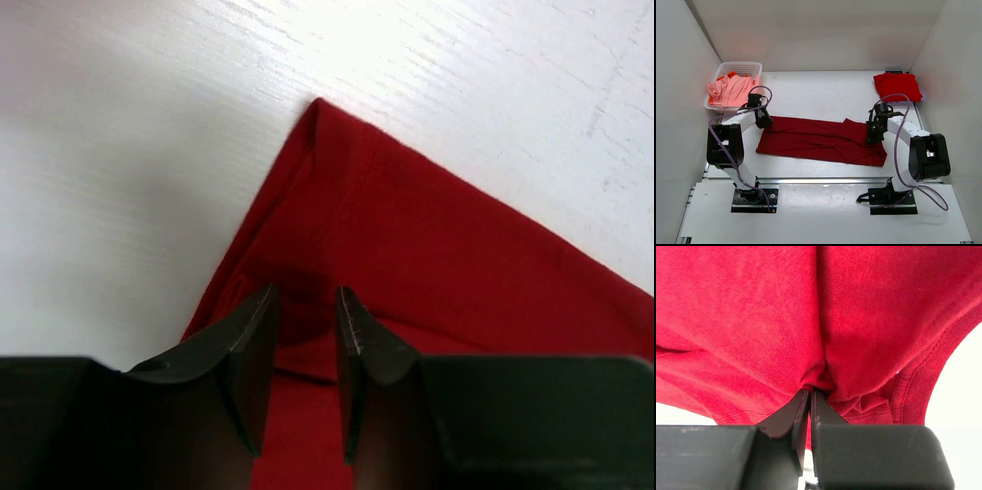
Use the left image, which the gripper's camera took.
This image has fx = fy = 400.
TCP to the maroon cloth near (440, 255) along tool axis ... 3 centimeters
TCP lateral offset to the maroon cloth near (440, 255) ... right by 6 centimeters
